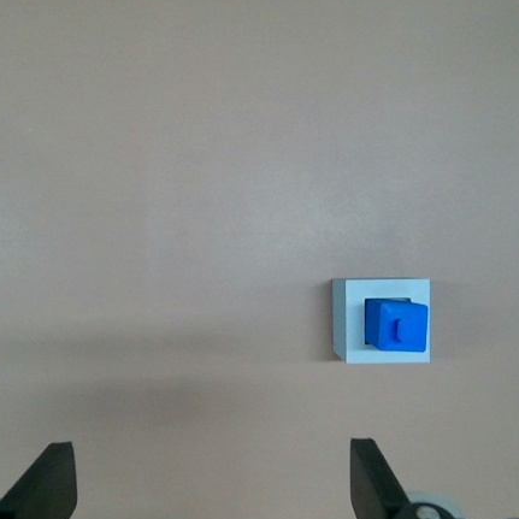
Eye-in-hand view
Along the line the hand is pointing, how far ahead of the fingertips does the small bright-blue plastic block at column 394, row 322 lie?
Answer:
Roughly 0.295 m ahead of the tips.
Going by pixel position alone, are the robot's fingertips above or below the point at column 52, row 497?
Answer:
In the shot, the robot's fingertips are above the point at column 52, row 497.
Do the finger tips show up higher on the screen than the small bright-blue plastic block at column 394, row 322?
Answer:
No.
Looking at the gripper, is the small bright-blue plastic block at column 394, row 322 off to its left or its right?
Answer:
Going by the photo, right.
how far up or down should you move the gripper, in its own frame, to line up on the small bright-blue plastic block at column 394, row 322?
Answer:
It's 0.028 m down.
